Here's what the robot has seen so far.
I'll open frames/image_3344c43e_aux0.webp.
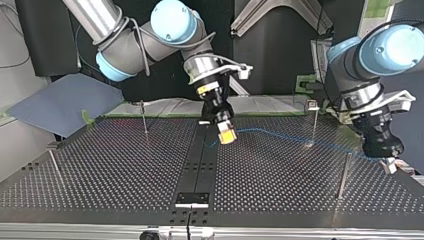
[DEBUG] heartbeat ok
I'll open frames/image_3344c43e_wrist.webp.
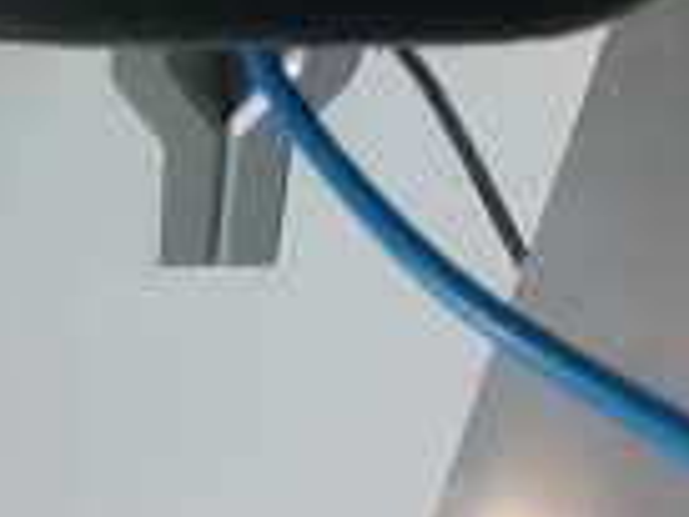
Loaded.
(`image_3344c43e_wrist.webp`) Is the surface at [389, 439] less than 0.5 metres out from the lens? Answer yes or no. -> No.
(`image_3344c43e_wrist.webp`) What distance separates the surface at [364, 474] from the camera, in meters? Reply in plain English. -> Close to 1.078 metres.
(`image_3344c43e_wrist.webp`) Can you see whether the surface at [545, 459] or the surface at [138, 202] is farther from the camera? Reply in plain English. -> The more distant is the surface at [138, 202].
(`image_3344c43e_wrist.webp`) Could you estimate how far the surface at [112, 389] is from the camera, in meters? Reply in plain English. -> 1.169 metres or so.
